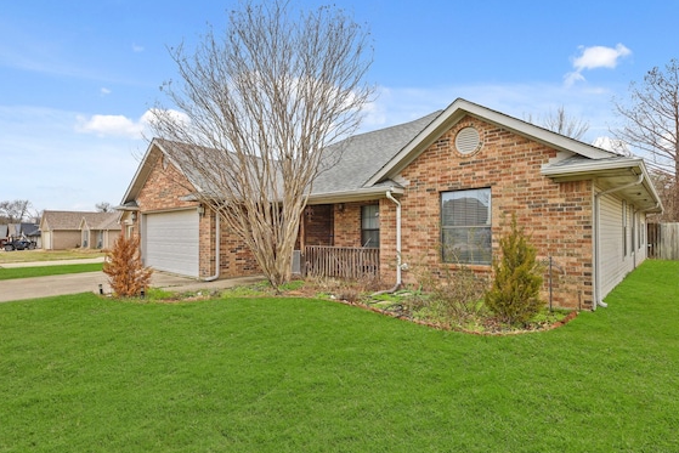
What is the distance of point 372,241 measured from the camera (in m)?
11.3

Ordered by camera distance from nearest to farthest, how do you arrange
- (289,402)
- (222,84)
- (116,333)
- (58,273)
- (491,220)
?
(289,402)
(116,333)
(491,220)
(222,84)
(58,273)

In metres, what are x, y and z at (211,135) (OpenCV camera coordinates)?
(-3.18, -2.29, 9.60)

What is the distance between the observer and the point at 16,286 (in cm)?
1153

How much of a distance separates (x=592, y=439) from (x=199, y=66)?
10136mm

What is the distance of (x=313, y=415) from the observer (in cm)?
359

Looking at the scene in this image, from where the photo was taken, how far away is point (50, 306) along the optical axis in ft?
26.1

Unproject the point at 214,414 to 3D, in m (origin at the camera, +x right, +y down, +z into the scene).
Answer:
(-1.21, 1.83, 3.74)

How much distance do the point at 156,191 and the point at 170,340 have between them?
1129 cm

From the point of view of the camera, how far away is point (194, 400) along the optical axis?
4.02 metres

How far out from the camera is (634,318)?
6298mm

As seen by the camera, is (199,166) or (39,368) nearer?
(39,368)

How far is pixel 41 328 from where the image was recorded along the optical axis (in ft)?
21.9

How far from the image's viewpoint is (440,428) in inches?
129

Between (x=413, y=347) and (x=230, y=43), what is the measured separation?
27.0 ft

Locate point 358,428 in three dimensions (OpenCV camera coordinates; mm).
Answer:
(177, 1783, 3356)

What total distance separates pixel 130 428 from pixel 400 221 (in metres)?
6.92

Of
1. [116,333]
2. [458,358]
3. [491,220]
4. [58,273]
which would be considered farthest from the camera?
[58,273]

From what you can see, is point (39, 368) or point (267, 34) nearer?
point (39, 368)

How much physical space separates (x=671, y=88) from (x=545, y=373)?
984 inches

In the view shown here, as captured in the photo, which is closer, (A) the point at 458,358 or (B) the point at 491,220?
(A) the point at 458,358

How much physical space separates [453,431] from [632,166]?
5.50m

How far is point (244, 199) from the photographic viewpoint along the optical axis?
31.2 ft
